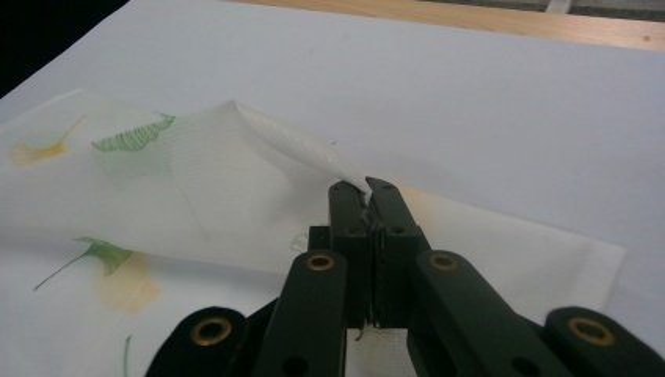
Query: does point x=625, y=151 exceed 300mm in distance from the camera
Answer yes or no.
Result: no
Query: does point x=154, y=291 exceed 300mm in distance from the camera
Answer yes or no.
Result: no
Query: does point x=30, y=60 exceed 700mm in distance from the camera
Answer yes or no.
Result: no
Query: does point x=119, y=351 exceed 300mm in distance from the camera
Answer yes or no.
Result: no
